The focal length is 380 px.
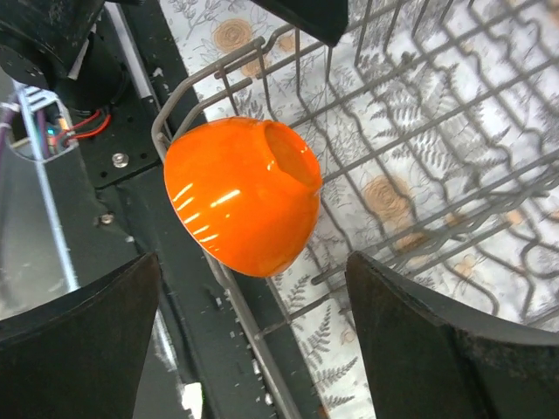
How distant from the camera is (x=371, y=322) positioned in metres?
0.12

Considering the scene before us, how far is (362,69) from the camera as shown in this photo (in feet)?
1.15

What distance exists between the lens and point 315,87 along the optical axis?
0.35 metres

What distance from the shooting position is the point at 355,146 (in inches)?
13.09

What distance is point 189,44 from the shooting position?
37.1 centimetres

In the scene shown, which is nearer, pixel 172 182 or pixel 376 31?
pixel 172 182

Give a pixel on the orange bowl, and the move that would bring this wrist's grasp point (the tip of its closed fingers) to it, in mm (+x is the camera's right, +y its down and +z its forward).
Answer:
[243, 196], offset (-10, -27, 62)

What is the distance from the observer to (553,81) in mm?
335

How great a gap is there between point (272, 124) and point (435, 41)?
0.683 ft

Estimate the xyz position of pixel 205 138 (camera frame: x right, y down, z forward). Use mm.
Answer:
(-45, -43, 226)

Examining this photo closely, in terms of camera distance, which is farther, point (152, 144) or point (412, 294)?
point (152, 144)

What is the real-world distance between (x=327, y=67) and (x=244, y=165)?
0.597 feet

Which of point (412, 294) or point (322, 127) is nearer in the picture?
point (412, 294)

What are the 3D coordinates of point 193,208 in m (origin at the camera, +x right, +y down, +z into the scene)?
(-0.049, -0.001, 0.212)

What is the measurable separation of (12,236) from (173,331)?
0.18m

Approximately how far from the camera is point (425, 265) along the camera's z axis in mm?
303

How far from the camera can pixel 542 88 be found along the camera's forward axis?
1.096 feet

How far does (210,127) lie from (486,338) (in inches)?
7.81
